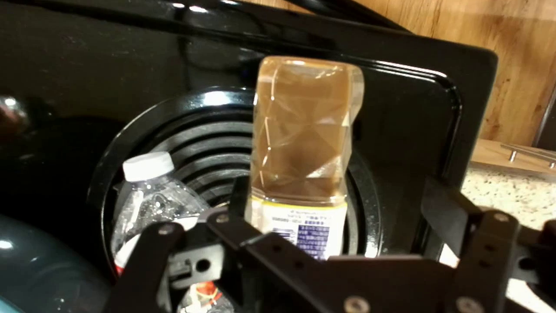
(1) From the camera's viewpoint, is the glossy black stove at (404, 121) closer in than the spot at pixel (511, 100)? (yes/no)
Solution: yes
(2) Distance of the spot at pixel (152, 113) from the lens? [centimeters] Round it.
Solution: 24cm
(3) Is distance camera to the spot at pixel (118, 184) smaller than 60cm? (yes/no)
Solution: yes
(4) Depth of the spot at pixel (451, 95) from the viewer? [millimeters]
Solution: 240mm
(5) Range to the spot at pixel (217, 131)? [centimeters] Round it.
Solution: 24cm
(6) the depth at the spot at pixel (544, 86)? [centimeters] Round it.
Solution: 112cm
